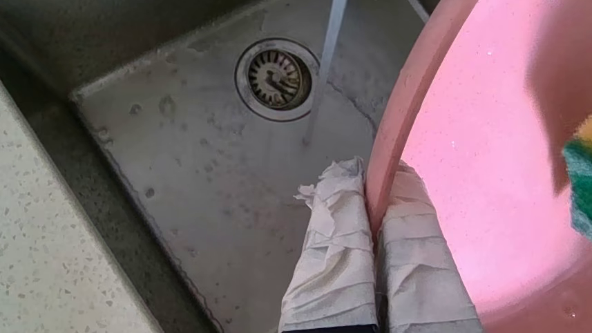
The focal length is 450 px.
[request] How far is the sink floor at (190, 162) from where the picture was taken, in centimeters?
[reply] It's roughly 53.3 centimeters from the lens.
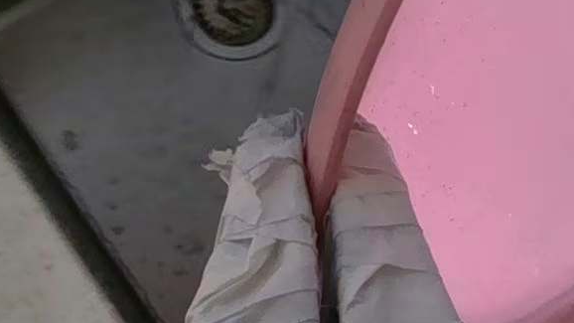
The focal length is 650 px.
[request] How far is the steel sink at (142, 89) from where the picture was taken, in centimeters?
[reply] It's roughly 58.2 centimeters from the lens.
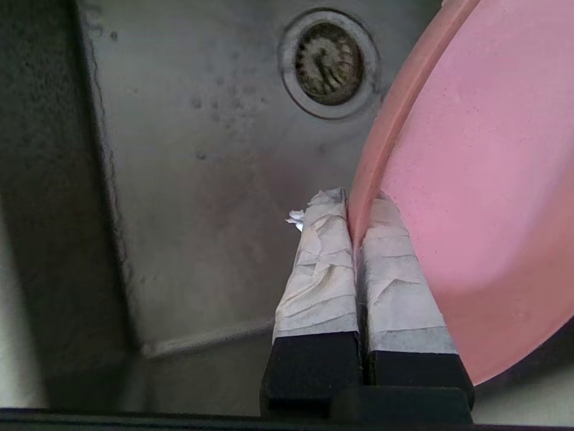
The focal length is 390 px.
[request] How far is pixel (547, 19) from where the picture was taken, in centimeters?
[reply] It's roughly 13.1 centimeters from the lens.
